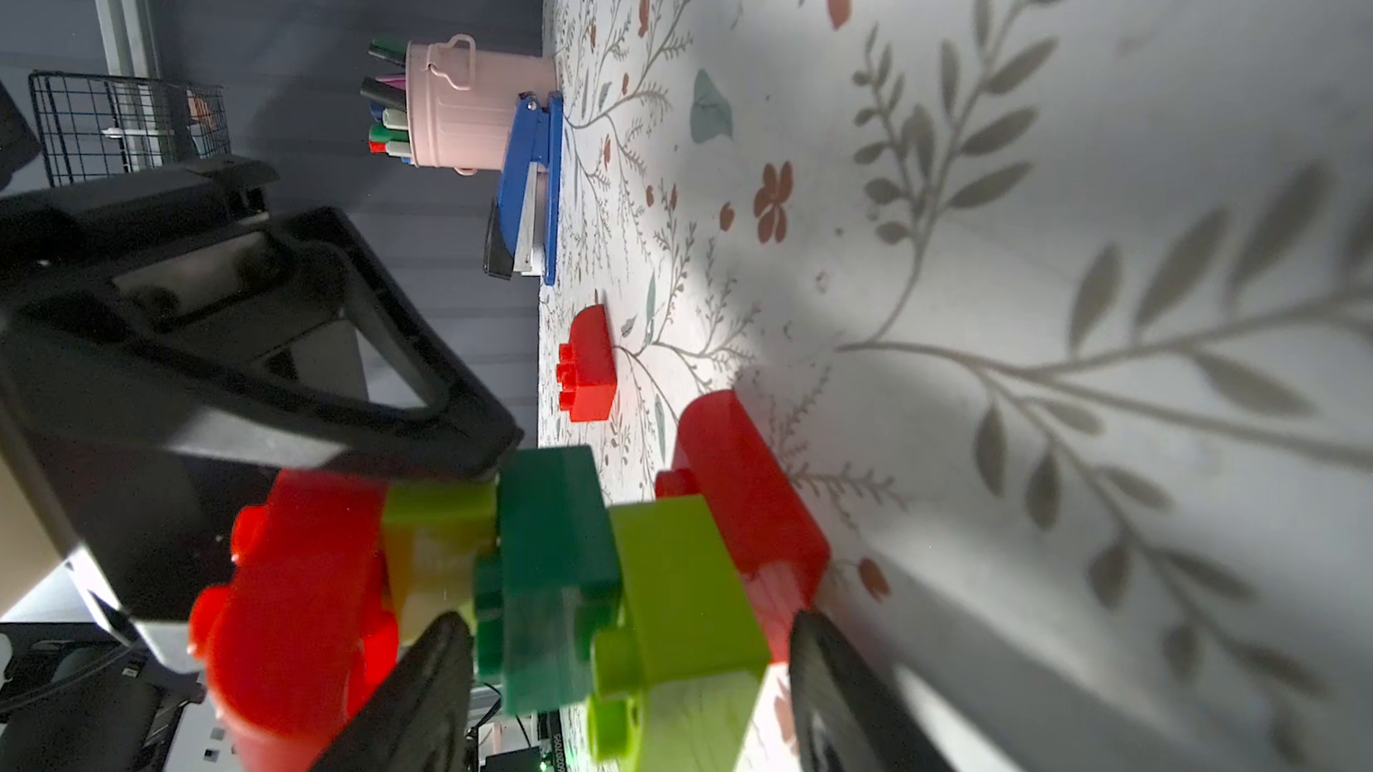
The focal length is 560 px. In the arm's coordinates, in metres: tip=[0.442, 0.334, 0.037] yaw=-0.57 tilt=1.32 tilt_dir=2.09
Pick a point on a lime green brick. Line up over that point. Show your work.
Lime green brick: at (681, 659)
Going straight down, the gripper lands at: (641, 645)
Offset right in the picture ≈ 0.014 m
Offset up in the picture ≈ 0.006 m (as if seen from straight overhead; perspective puts the point's pixel below the landing spot)
Picture right, in the arm's axes = (cos(yaw), sin(yaw)) = (cos(-0.57), sin(-0.57)) = (0.842, -0.540)
Picture up, in the arm's axes = (-sin(yaw), cos(yaw)) = (0.540, 0.842)
Move = offset right × picture right + offset up × picture up = 0.014 × (0.842, -0.540) + 0.006 × (0.540, 0.842) = (0.015, -0.003) m
New position = tip + move = (0.442, 0.334) + (0.015, -0.003) = (0.457, 0.331) m
Distance to move = √(0.015² + (-0.003)²) = 0.015 m
Lined up before moving (within 0.02 m)? 0.015 < 0.02, so yes
